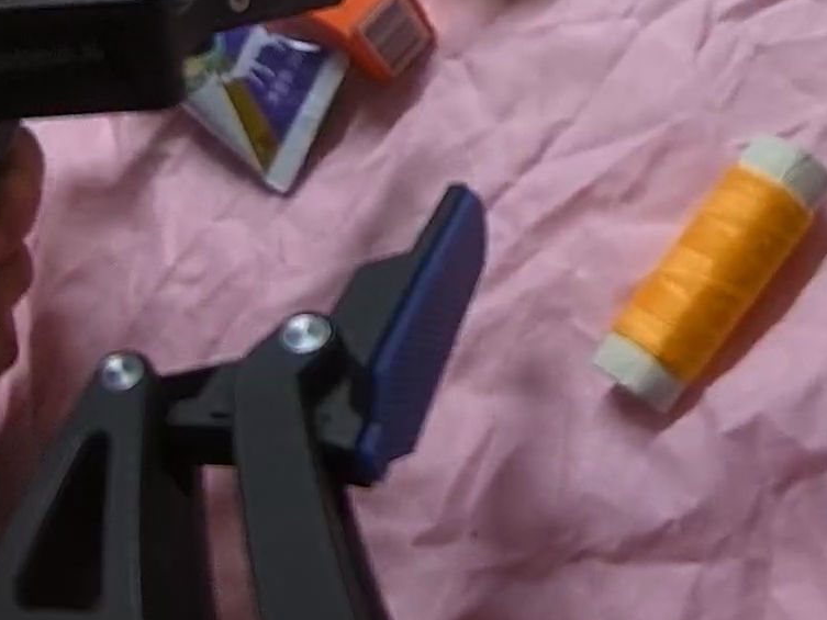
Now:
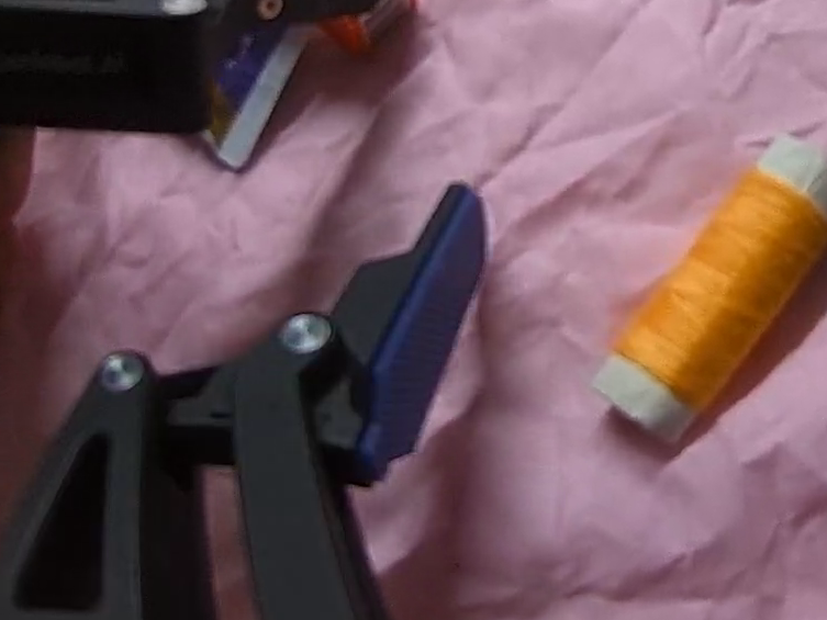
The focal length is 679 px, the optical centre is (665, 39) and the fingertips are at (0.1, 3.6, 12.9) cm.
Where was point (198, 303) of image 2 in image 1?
[247, 312]
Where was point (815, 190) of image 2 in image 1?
[790, 179]
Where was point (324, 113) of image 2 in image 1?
[361, 138]
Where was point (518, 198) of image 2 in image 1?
[533, 204]
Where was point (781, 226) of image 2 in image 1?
[758, 212]
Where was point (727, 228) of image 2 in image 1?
[711, 217]
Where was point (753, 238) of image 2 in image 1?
[733, 224]
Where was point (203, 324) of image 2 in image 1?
[252, 330]
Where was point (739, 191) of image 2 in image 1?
[723, 185]
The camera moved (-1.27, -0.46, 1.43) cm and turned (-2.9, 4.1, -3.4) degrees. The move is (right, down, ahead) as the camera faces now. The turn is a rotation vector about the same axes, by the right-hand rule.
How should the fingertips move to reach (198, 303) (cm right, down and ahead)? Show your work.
In image 1: (247, 312)
Lens distortion: too large to triangulate
Depth ≈ 11.9 cm
Right of the camera ≈ -10.7 cm
Down from the camera ≈ 6.0 cm
From the fingertips = (right, down, depth) - fingertips = (-10.7, 6.0, 11.9) - (0.1, 3.6, 12.9) = (-10.8, 2.4, -1.0) cm
If I closed now, would that point be between the fingertips? no
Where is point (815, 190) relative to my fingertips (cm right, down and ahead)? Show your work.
In image 1: (790, 179)
Lens distortion: small
With the camera's turn undone = (790, 179) rotated by (2.9, -4.1, 3.4) degrees = (732, 148)
Shift in x = 732 - 815 = -83 px
Pixels from centre = 732 - 665 = 67 px
Depth = (focal length · move right - pixels from centre · move ahead) / shift = (679 · (-1.27) - 67 · 1.43) / (-83) = (-862.33 - 95.81) / (-83) = -958.14 / (-83) = 11.5 cm
Right of the camera = (x - centre x) · depth / focal length = (815 - 665) · 11.5 / 679 = 2.5 cm
Down from the camera = (y - centre y) · depth / focal length = (190 - 39) · 11.5 / 679 = 2.6 cm
From the fingertips = (right, down, depth) - fingertips = (2.5, 2.6, 11.5) - (0.1, 3.6, 12.9) = (2.4, -1.0, -1.4) cm
If I closed now, would that point be between the fingertips? maybe
